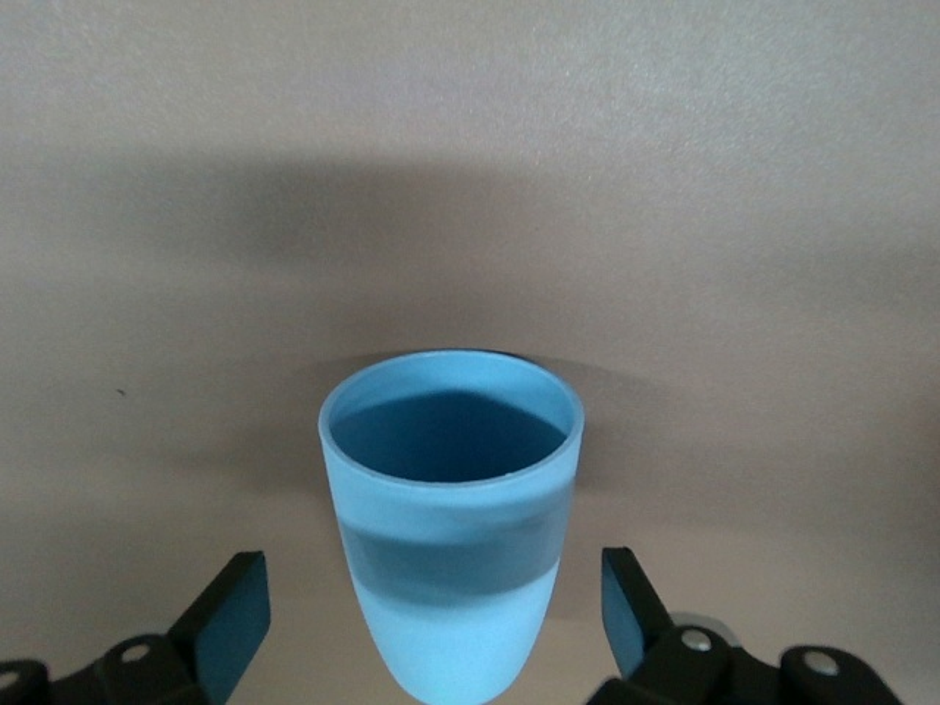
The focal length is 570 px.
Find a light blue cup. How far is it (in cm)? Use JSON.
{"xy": [451, 447], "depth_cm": 21.8}
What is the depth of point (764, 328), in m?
0.20
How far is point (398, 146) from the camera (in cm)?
18.1
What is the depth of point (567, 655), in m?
0.25
